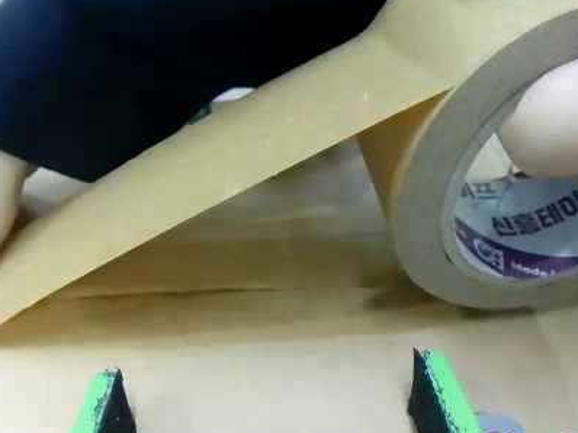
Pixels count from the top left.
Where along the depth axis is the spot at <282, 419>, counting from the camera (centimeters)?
13.9cm
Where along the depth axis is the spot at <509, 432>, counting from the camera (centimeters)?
10.5cm
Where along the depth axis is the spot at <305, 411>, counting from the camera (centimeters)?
14.1cm
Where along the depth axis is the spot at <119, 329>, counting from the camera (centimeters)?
16.3cm
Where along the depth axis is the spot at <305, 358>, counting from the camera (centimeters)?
15.4cm
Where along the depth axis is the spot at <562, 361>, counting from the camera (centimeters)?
15.0cm
